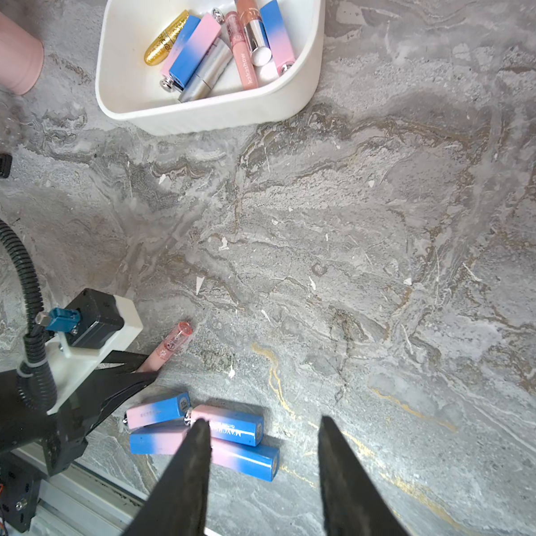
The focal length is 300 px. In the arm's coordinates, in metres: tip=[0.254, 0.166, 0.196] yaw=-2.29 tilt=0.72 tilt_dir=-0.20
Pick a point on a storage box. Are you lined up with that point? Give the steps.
Storage box: pixel (207, 119)
Going straight down, the gripper lands at: (350, 357)
Offset right in the picture ≈ -0.125 m
Offset up in the picture ≈ 0.213 m
Picture right, in the arm's axes = (cos(yaw), sin(yaw)) = (cos(-2.29), sin(-2.29)) = (-0.659, -0.752)
Picture up, in the arm's axes = (-sin(yaw), cos(yaw)) = (0.752, -0.659)
Move = offset right × picture right + offset up × picture up = -0.125 × (-0.659, -0.752) + 0.213 × (0.752, -0.659) = (0.243, -0.046) m
New position = tip + move = (0.254, 0.166) + (0.243, -0.046) = (0.497, 0.120) m
Distance to move = √(0.243² + (-0.046)²) = 0.247 m
Lined up (within 0.02 m)? 0.247 ≥ 0.02, so no
